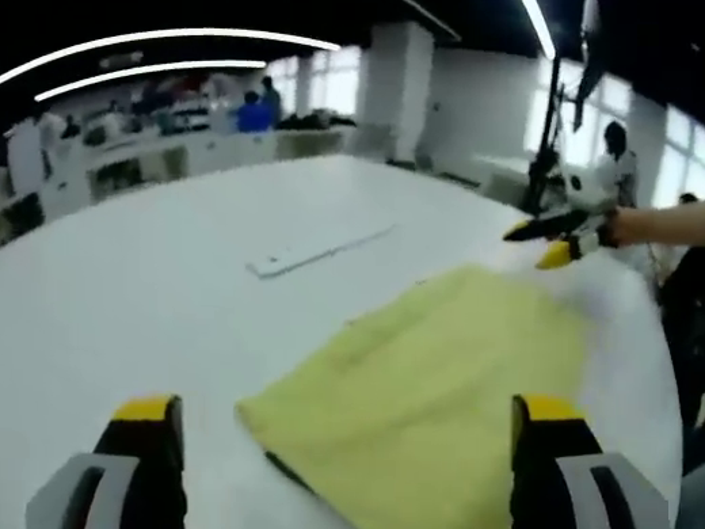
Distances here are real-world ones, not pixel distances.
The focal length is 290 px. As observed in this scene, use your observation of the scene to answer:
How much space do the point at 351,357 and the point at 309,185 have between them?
55.2cm

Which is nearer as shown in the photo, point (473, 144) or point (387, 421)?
point (387, 421)

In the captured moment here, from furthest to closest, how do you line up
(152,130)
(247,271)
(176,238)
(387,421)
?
(152,130)
(176,238)
(247,271)
(387,421)

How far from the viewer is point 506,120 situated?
11.652 feet

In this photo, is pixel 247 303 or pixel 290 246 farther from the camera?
pixel 290 246

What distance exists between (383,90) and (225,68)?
3395 mm

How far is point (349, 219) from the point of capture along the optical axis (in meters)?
0.51

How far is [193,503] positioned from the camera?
0.11m

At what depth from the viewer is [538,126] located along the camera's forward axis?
326.4 centimetres

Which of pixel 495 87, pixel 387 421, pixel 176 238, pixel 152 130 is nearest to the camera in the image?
pixel 387 421

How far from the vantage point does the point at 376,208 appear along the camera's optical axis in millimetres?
584

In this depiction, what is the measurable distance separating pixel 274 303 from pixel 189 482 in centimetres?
19.7

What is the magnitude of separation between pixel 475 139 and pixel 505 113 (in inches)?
26.82

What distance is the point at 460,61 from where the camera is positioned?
3645mm

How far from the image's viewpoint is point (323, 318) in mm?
281

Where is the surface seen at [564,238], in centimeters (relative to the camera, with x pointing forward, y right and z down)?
(29.9, 27.6, -3.8)

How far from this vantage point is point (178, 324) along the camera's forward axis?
0.24m

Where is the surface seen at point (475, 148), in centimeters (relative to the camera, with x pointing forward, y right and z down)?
(401.0, 193.9, -184.5)

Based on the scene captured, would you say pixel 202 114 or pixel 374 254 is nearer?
pixel 374 254

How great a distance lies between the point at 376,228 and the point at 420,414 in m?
0.34

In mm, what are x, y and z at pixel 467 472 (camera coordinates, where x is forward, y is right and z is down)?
(144, 78, 137)

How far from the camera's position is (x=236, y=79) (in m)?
4.72

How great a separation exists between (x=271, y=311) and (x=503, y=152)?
4561mm
